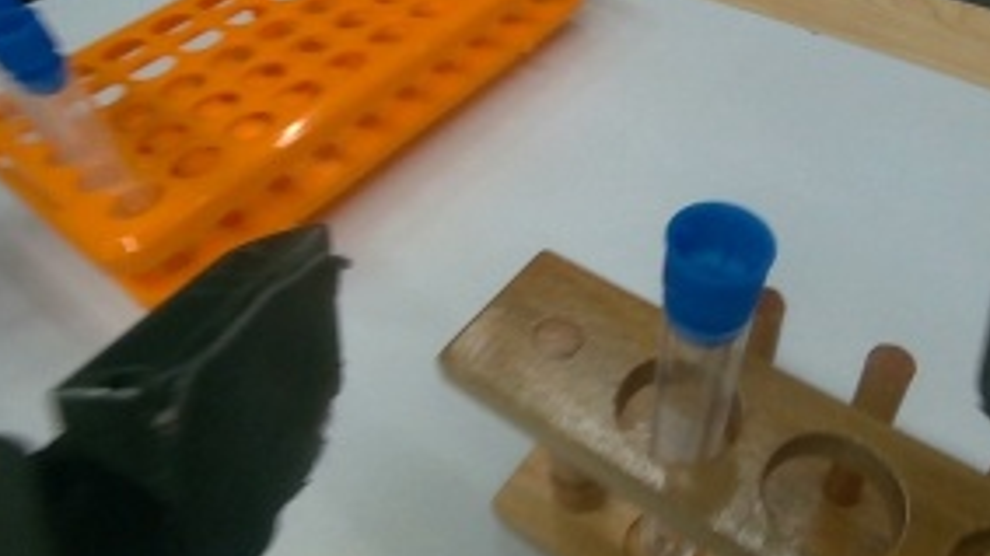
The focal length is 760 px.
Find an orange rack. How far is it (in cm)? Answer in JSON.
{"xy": [267, 89], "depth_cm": 28.4}
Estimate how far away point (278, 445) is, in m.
0.07
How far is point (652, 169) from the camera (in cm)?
30.6
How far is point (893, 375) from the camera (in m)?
0.15
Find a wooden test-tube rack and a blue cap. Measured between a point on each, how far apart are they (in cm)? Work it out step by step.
Wooden test-tube rack: at (869, 543), depth ~ 12.1 cm
Blue cap: at (722, 239), depth ~ 11.4 cm
Offset in the image plane ~ 5.5 cm
Depth offset = 12.1 - 11.4 = 0.7 cm
Distance = sqrt(offset in the image plane**2 + depth offset**2) = sqrt(5.5**2 + 0.7**2) = 5.5 cm
